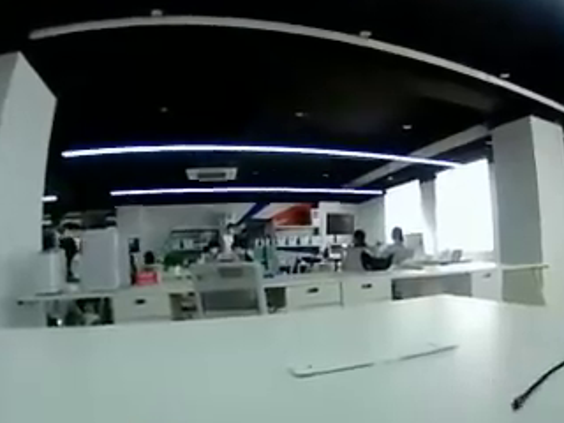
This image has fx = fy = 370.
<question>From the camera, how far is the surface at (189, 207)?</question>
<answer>It's about 270.2 in away.</answer>
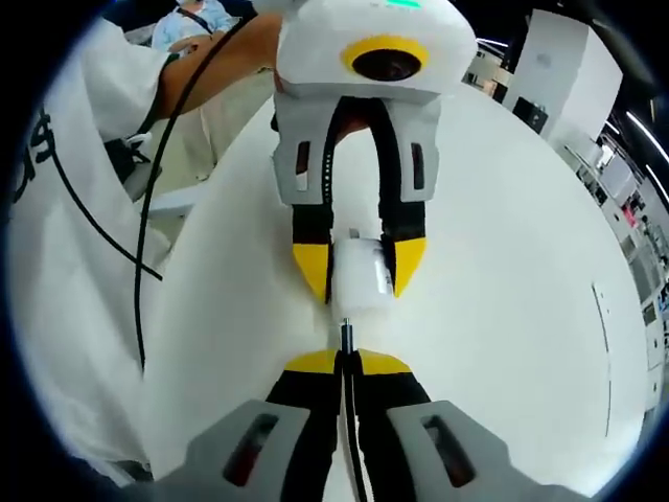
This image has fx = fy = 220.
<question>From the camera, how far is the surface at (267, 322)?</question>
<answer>It's about 5.4 in away.</answer>
